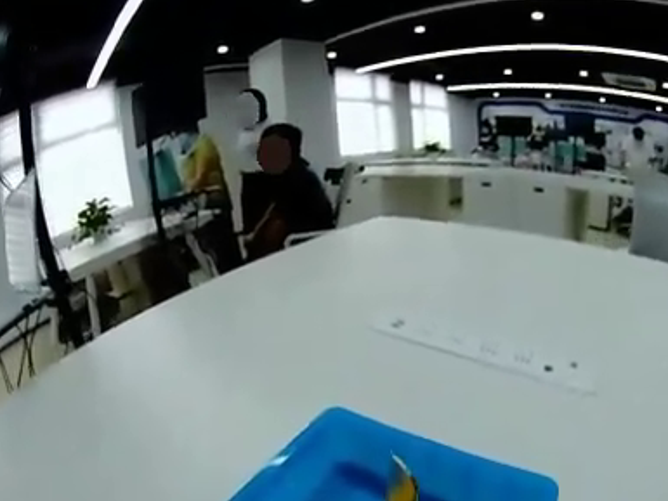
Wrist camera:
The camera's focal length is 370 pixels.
Query: Measured from the camera, is the point at (x=320, y=292) farther than the point at (x=512, y=153)?
Result: No.
Query: Depth of the point at (x=179, y=413) from the viewer? (Unit: cm)
Result: 34.5cm or so.
Query: Distance between the point at (x=179, y=413) and the point at (x=488, y=364) please
(Unit: cm)
Result: Just about 34.0cm.
Query: Which is further into the scene, the point at (x=458, y=253) or the point at (x=648, y=493)?
Result: Farther: the point at (x=458, y=253)
Query: Along the viewing direction, how far away is the point at (x=488, y=364)? (Unit: cm)
Result: 34.9cm or so.
Query: How far away does the point at (x=644, y=205) sit from the point where this was shot? (Unit: cm)
Result: Roughly 102.2cm.
Query: Between the point at (x=648, y=493) and the point at (x=458, y=253), how far is it? (Unit: cm)
Result: 58.9cm or so.
